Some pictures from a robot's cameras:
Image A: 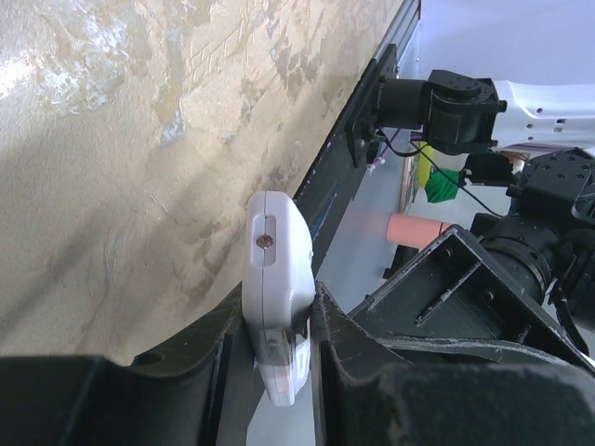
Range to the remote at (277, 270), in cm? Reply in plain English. Somewhere near 10.7 centimetres.
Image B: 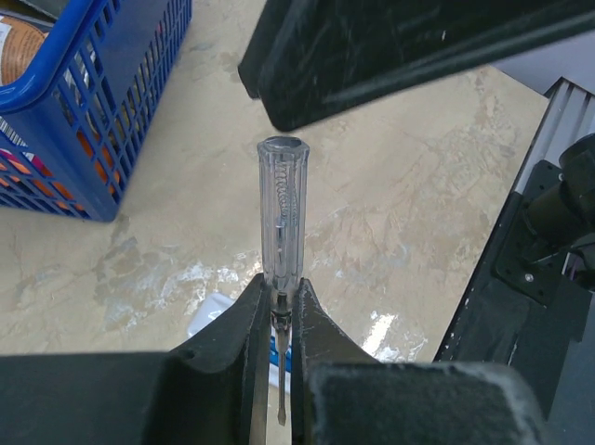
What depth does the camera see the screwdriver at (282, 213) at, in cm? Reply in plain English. The screwdriver at (282, 213) sits about 10.7 centimetres away.
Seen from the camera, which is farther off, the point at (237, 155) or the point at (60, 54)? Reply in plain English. The point at (237, 155), by depth.
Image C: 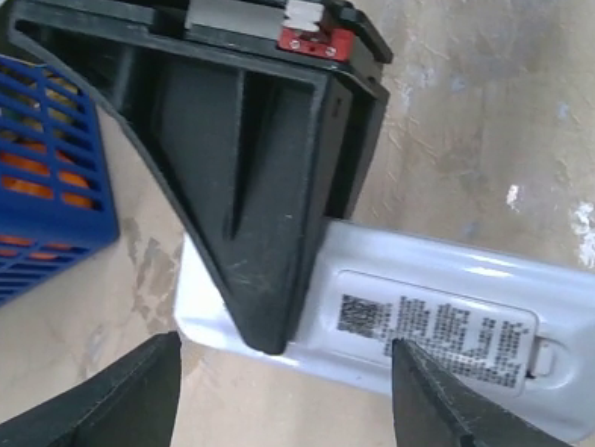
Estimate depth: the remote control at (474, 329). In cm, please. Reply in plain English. Around 15.1 centimetres.
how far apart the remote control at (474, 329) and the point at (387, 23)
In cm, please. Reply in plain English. roughly 22.4 centimetres
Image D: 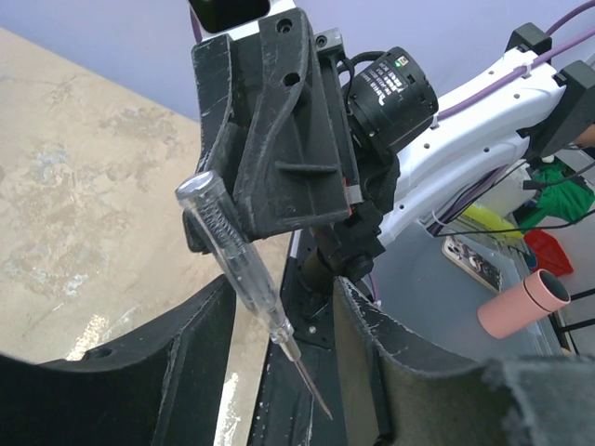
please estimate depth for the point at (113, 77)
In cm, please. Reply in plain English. Around 64.7 centimetres.
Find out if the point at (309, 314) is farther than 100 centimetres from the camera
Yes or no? no
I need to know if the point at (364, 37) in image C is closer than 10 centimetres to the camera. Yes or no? no
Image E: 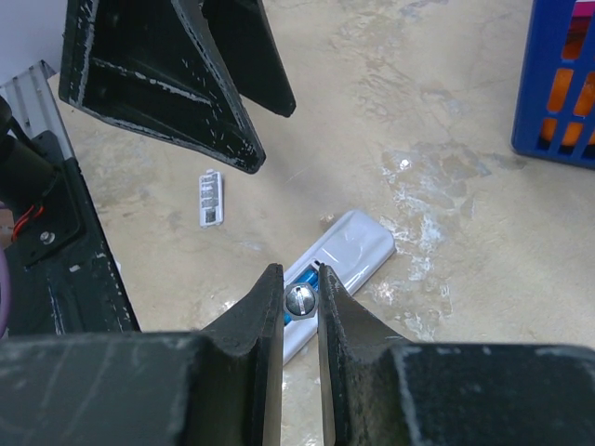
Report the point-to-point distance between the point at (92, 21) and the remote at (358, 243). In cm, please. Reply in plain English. I'd say 20.3 centimetres.
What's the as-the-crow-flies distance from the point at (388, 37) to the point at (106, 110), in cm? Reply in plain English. Straight line: 34.5 centimetres.
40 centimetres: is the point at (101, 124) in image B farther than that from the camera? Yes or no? no
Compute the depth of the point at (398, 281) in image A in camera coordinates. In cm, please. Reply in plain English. About 18.1 centimetres from the camera.
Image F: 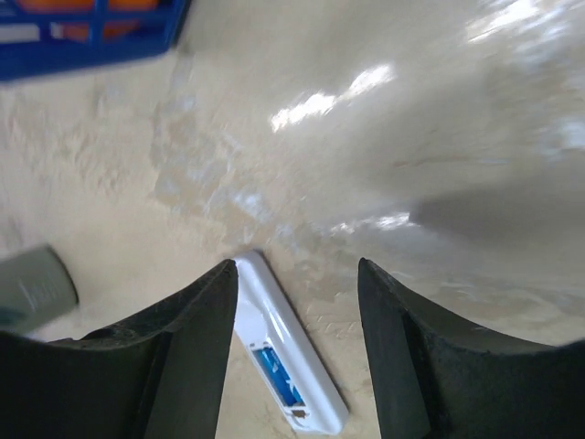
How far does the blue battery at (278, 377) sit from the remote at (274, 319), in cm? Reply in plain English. Best guess: 4.3 centimetres.
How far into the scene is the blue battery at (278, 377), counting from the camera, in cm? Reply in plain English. Maybe 23.2 centimetres.
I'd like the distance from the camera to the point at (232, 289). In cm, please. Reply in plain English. It's about 14.0 centimetres away.
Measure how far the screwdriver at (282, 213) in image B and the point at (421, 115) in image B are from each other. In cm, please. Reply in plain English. It's about 44.7 centimetres.
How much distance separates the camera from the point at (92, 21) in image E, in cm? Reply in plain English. Looks like 12.9 centimetres.
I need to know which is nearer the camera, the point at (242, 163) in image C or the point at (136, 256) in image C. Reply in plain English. The point at (242, 163) in image C sits closer.
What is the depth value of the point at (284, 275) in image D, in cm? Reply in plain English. The camera is 52.2 centimetres from the point at (284, 275) in image D.
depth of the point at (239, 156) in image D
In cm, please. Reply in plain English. Looks like 13.6 centimetres.
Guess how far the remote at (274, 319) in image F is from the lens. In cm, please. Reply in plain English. That's 21.9 centimetres.
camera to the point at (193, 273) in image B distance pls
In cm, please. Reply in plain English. It's 35.0 centimetres away.
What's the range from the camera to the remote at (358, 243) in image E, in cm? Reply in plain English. Approximately 27.2 centimetres.
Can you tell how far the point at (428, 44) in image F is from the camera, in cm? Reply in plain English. Approximately 13.9 centimetres.
